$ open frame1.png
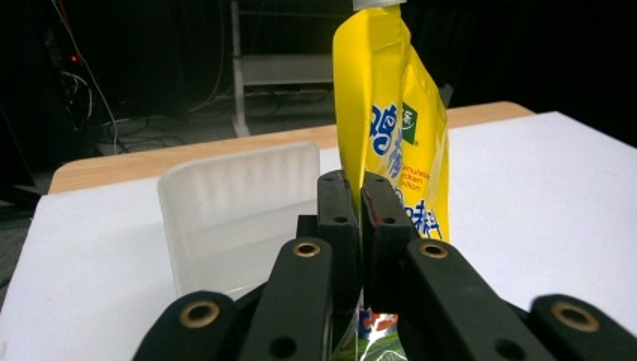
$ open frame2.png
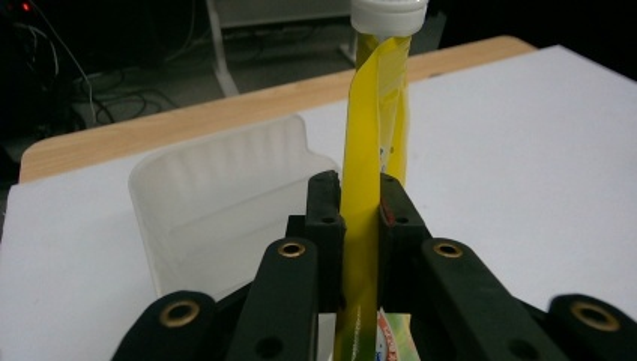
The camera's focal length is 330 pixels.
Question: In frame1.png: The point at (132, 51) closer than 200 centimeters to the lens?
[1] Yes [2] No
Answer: [1]

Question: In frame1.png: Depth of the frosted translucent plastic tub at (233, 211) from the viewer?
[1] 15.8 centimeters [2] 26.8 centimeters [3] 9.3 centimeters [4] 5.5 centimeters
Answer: [2]

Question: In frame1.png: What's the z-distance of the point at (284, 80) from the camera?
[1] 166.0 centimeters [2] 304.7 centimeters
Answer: [1]

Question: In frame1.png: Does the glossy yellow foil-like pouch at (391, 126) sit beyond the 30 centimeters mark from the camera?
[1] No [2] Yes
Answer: [1]

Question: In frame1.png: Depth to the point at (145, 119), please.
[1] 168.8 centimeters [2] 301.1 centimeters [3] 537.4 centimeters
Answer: [1]

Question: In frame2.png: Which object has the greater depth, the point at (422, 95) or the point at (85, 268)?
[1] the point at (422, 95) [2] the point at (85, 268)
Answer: [1]

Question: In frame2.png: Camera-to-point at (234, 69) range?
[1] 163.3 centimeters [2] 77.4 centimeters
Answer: [1]

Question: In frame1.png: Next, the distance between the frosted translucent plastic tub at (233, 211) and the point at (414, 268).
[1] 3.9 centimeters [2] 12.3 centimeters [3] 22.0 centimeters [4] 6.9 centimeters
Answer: [3]

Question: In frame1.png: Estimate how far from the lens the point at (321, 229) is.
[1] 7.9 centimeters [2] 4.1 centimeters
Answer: [1]

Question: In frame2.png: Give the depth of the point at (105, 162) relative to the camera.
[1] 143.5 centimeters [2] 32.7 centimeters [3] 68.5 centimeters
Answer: [2]

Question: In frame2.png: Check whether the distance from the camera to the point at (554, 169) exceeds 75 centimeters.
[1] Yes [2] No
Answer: [2]

